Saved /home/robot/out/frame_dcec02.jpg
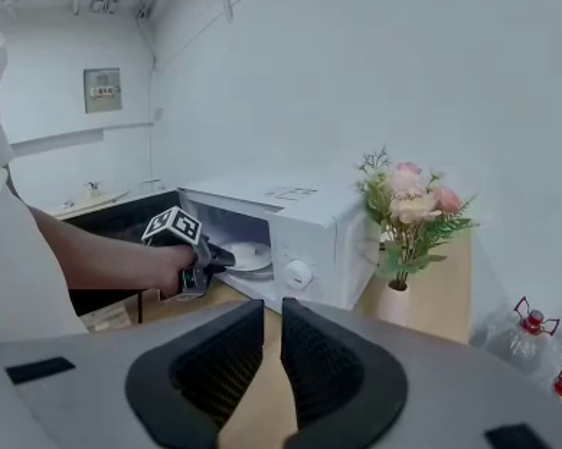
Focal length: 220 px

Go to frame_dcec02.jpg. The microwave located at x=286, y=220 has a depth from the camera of 296 mm.
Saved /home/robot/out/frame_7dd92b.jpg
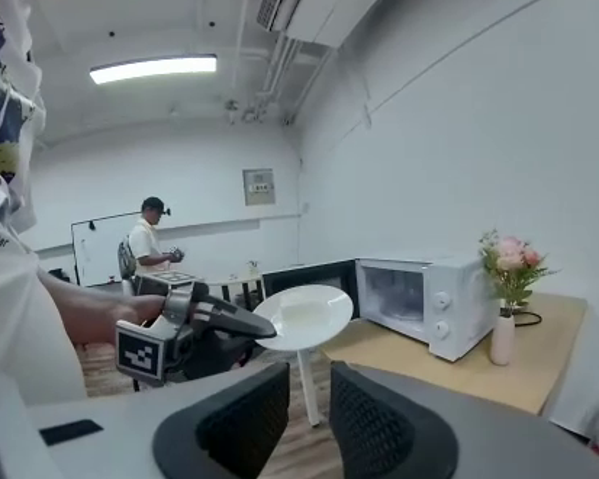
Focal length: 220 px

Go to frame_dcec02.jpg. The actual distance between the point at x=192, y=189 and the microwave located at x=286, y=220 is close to 299 mm.
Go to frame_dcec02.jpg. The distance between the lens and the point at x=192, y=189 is 487 mm.
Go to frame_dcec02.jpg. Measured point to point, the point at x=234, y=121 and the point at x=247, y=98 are 214 mm apart.
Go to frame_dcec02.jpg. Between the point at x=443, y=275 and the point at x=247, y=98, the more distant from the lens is the point at x=247, y=98.
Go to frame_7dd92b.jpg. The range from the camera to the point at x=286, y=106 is 3116 mm.
